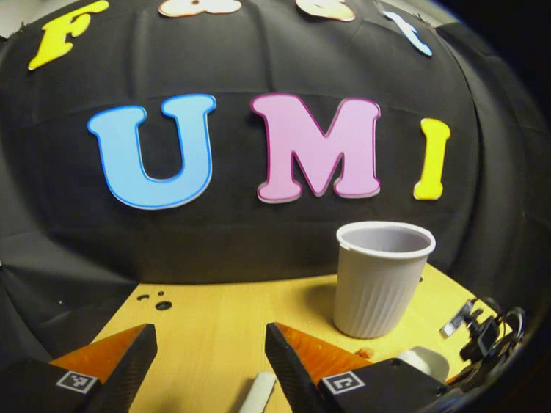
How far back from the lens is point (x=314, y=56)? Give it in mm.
517 millimetres.

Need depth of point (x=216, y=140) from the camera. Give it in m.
0.527 metres.

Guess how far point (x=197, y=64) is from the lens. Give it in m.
0.464 metres.

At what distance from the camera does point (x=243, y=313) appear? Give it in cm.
55.7 centimetres.

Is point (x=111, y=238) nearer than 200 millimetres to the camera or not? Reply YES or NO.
NO.

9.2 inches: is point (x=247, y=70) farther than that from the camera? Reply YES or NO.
YES.

